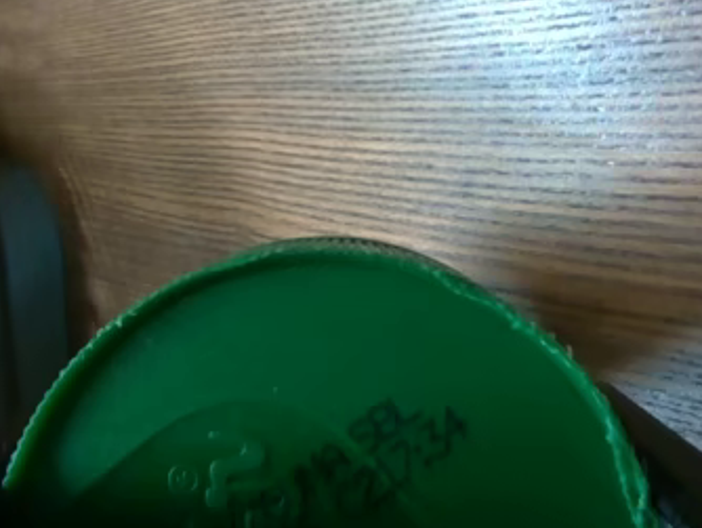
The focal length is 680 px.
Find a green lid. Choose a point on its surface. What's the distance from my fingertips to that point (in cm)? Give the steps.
Where the fingertips would meet: at (322, 422), depth ≈ 9.5 cm
Green lid: at (320, 409), depth ≈ 7.0 cm
Ahead = object depth − fingertip depth = 7.0 − 9.5 = -2.5 cm
Right of the fingertips ≈ 0.0 cm
Down from the fingertips ≈ -1.0 cm
Total distance = √(ahead² + right² + down²) = √((-2.5)² + 0.0² + (-1.0)²) = 2.7 cm
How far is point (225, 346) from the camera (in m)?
0.071
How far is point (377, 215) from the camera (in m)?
0.181
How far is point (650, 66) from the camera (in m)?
0.127
